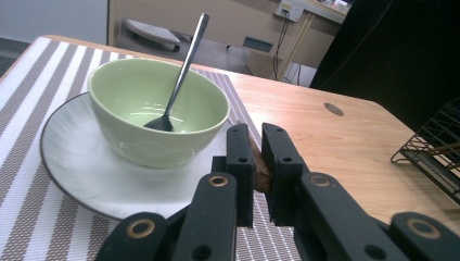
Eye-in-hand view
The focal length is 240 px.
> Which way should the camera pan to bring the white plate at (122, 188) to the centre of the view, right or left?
left
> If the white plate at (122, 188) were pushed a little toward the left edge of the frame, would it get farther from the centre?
yes
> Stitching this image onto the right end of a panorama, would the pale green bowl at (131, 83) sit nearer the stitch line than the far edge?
yes
